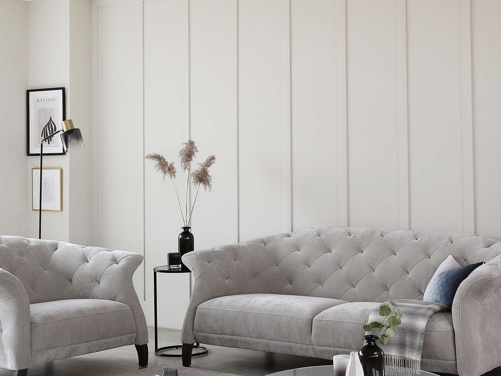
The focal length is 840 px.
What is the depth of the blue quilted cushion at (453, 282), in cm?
493.8
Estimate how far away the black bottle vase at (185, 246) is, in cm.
634.4
